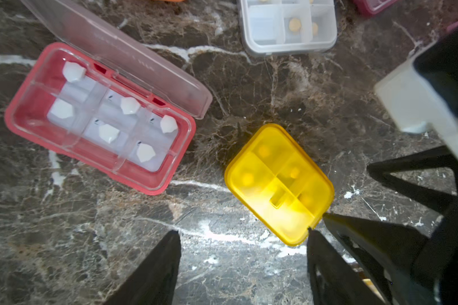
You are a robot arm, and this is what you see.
### Given a maximum jaw aperture of 20 cm, is the yellow pillbox located at column 279, row 183 too wide to be grasped between the jaws? Yes or no?
no

### Vertical direction only, in the image: which way is the white pillbox located at column 287, row 11 from the yellow pillbox located at column 279, row 183, up or down?
up

### Taking the red pillbox located at column 98, row 128 as the starting point, is the yellow pillbox located at column 279, row 183 up or down in the frame?
down

### To bring the red pillbox located at column 98, row 128 to the yellow pillbox located at column 279, row 183, is the motion to the right or to the left in the image?
right

### To bring the red pillbox located at column 98, row 128 to the white pillbox located at column 287, row 11, is the motion to the right or to the left in the image?
right

